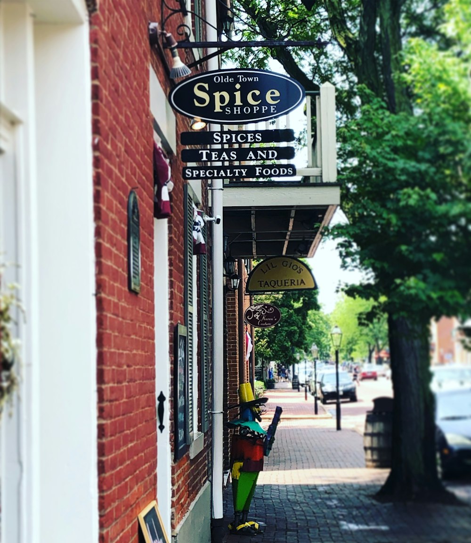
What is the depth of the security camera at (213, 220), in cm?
811.7
